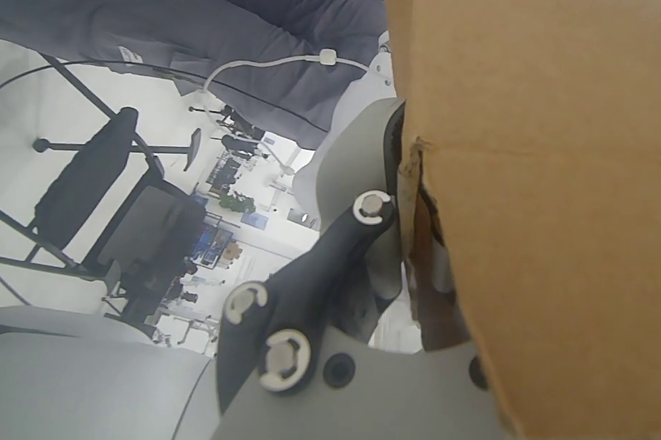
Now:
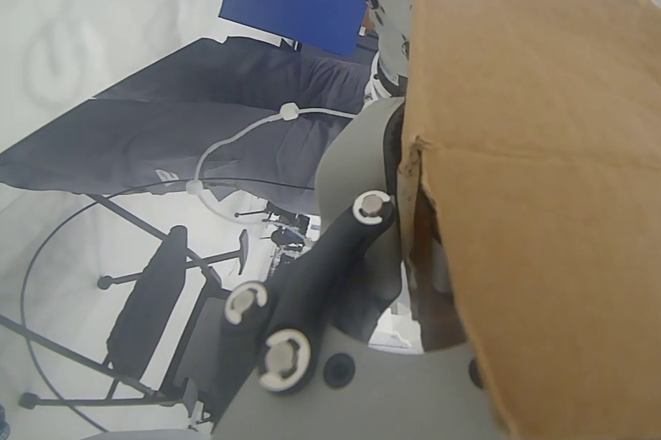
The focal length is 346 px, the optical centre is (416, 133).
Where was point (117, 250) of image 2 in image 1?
[58, 114]
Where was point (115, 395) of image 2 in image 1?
[35, 259]
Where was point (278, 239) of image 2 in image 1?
[228, 143]
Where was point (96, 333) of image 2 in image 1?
[25, 195]
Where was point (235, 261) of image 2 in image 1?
[182, 157]
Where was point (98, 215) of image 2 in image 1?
[46, 75]
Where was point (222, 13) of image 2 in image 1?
out of view
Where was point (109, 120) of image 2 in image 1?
out of view
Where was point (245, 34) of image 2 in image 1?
out of view
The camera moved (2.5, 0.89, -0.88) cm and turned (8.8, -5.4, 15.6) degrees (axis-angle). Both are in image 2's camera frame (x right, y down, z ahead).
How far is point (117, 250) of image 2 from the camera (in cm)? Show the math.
In image 1: (58, 114)
Lens distortion: too large to triangulate
Estimated depth ≈ 148.5 cm
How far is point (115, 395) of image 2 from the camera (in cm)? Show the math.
In image 1: (35, 259)
Lens distortion: too large to triangulate
Estimated depth ≈ 104.5 cm
